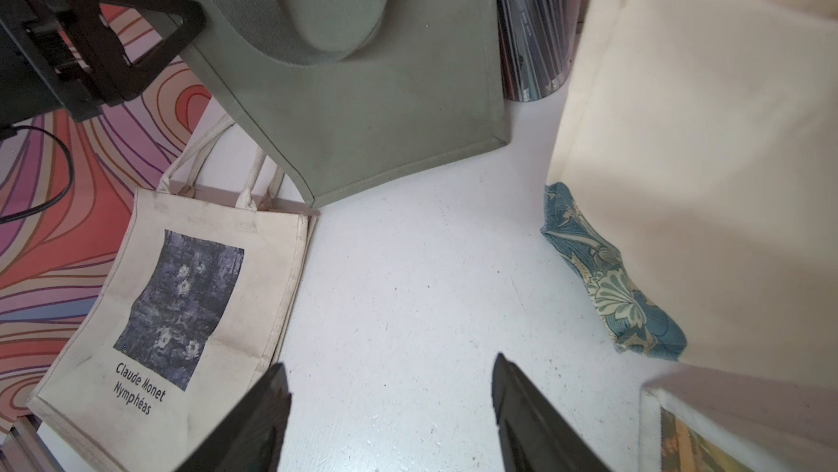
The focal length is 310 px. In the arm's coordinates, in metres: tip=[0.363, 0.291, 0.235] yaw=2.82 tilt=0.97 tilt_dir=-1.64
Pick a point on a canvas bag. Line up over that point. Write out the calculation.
Canvas bag: pixel (703, 162)
Where the gripper would land: (480, 373)
Error right in the image ≈ 0.106 m
Error up in the image ≈ 0.064 m
Image right, in the arm's axes = (cos(yaw), sin(yaw)) = (cos(2.82), sin(2.82)) = (-0.949, 0.316)
Image up, in the arm's axes = (-sin(yaw), cos(yaw)) = (-0.316, -0.949)
Move = error right × image right + error up × image up = 0.106 × (-0.949, 0.316) + 0.064 × (-0.316, -0.949) = (-0.121, -0.027) m
Target = tip + move = (0.363, 0.291) + (-0.121, -0.027) = (0.242, 0.264) m
Length of the move = √((-0.121)² + (-0.027)²) = 0.124 m
Lined up to begin with (within 0.02 m)? 0.124 ≥ 0.02, so no
